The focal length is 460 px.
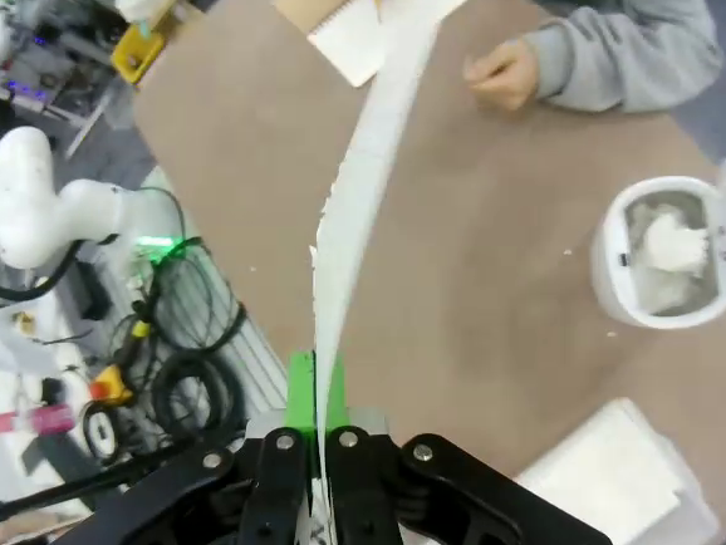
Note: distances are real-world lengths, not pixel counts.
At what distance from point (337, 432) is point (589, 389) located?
45.9cm

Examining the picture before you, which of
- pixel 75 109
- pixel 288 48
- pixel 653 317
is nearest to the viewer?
pixel 653 317

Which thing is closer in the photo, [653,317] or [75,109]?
[653,317]

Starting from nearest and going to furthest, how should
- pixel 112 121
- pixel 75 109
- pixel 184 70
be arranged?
pixel 184 70
pixel 112 121
pixel 75 109

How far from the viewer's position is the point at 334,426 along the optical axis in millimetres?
115

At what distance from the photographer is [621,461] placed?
1.436 feet

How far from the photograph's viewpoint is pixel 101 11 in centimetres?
181.9

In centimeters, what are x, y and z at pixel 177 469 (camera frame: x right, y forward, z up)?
(-4.4, 9.5, -4.6)

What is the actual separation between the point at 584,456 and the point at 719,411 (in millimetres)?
179

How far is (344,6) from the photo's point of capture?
0.631 m

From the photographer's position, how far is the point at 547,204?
19.90 inches

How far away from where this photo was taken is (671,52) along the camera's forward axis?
403 millimetres

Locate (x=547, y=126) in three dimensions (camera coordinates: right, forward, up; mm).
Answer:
(226, 511, 180)

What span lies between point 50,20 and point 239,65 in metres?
1.783

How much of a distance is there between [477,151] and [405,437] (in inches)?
14.47

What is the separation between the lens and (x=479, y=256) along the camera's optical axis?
0.532 meters

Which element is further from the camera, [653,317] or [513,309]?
[513,309]

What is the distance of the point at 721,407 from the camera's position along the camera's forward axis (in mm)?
402

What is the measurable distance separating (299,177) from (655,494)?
2.056ft

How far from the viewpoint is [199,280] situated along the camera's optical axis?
0.867m

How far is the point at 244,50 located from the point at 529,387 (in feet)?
2.232

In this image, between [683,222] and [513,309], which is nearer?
[683,222]

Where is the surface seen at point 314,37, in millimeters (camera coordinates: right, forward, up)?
(-75, 647, 368)
